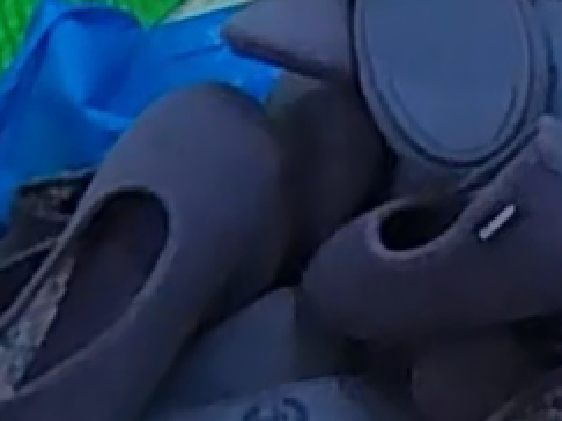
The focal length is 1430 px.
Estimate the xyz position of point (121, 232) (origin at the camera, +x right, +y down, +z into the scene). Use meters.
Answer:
(-0.087, 0.012, 0.805)

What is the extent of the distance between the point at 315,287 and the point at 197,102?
0.126m

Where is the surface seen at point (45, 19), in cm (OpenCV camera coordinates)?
(-19.4, -15.8, 120.6)

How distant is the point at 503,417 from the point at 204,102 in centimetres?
25.4

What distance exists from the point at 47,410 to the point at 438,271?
20.7cm

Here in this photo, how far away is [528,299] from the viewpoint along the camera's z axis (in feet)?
2.291

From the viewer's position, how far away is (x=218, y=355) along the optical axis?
0.824 metres

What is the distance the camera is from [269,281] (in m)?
0.835

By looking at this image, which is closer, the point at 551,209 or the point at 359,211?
the point at 551,209

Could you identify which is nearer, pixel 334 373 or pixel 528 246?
pixel 528 246

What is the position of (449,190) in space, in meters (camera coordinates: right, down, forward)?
(0.090, -0.010, 0.759)

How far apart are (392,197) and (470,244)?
119mm

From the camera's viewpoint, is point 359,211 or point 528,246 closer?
point 528,246

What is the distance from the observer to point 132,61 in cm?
120.1

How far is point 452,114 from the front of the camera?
76.2cm

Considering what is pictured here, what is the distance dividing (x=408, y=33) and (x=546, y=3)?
92mm

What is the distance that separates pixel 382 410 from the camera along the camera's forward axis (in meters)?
0.772

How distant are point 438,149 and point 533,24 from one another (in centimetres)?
8.7

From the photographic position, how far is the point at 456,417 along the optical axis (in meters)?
0.735

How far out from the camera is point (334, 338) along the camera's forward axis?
80.3 cm

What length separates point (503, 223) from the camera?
0.655 m
